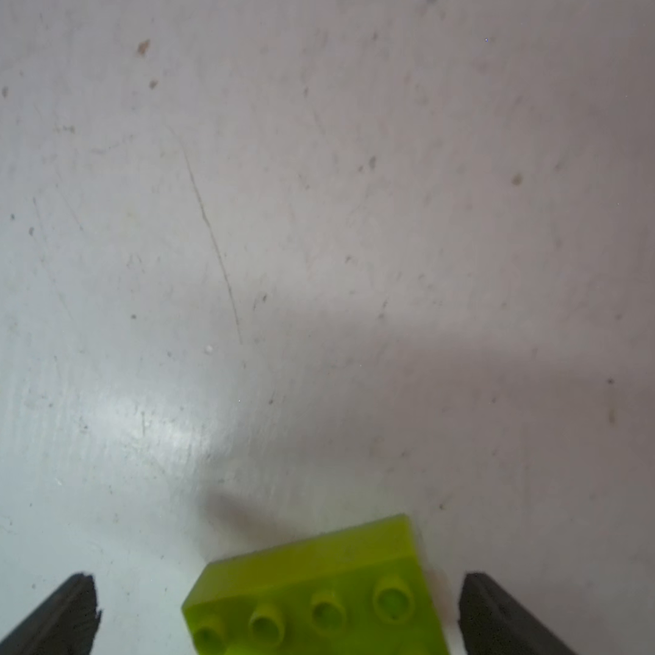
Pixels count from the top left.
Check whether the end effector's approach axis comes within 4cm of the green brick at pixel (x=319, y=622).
yes

